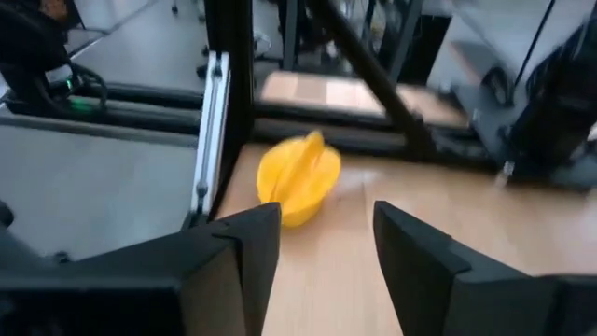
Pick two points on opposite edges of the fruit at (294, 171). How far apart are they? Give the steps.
Actual size: about 7.1 cm
Opposite edges: (272, 147), (322, 201)
Size in pixels = sqrt((322 - 272)^2 + (201 - 147)^2) = 74 px
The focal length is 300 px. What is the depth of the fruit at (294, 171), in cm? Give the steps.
Depth = focal length * actual size / size in pixels = 300 * 7.1 / 74 = 28.8 cm
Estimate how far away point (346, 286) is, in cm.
24.6
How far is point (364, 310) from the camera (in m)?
0.23
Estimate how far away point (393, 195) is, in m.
0.32
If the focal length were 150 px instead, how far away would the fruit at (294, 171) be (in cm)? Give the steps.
Depth = focal length * actual size / size in pixels = 150 * 7.1 / 74 = 14.4 cm
